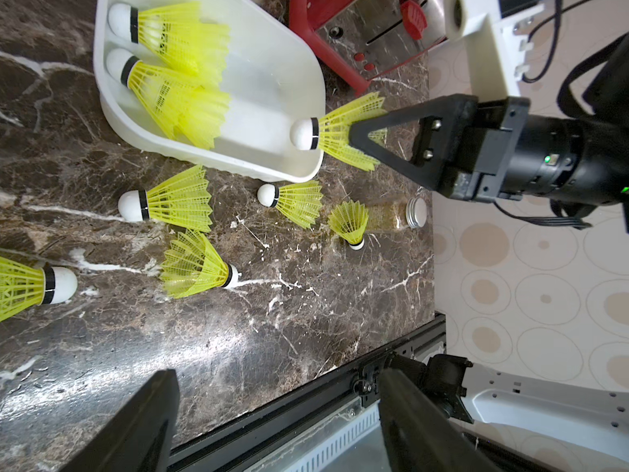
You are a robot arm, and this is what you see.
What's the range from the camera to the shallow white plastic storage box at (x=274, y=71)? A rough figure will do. about 0.37 m
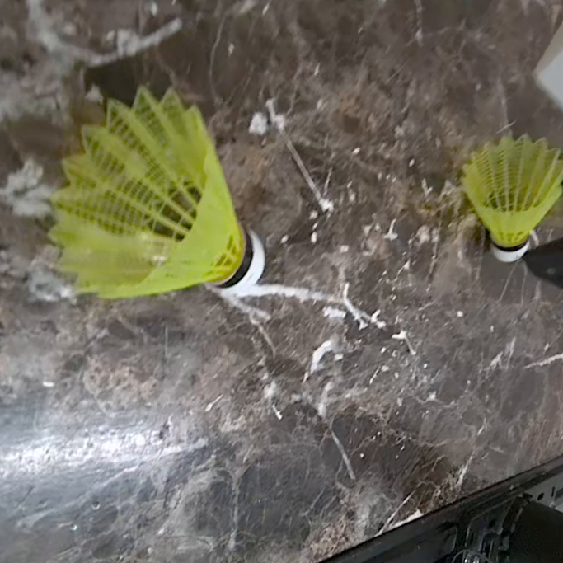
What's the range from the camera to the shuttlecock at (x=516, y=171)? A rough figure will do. about 0.37 m
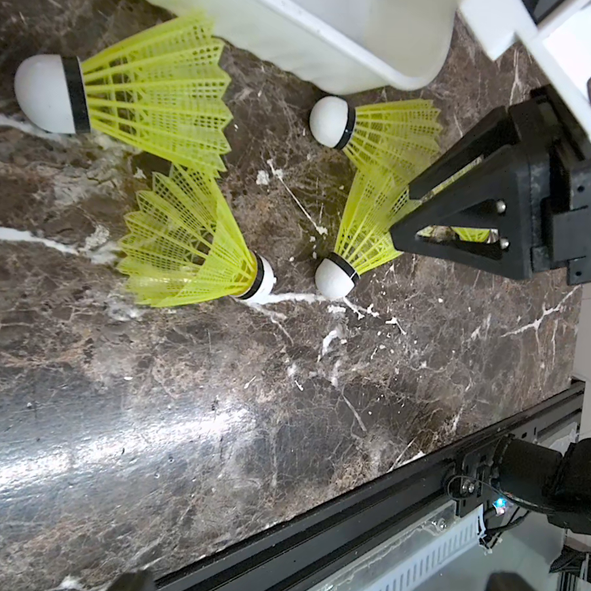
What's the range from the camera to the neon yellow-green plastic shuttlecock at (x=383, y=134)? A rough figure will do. about 0.28 m
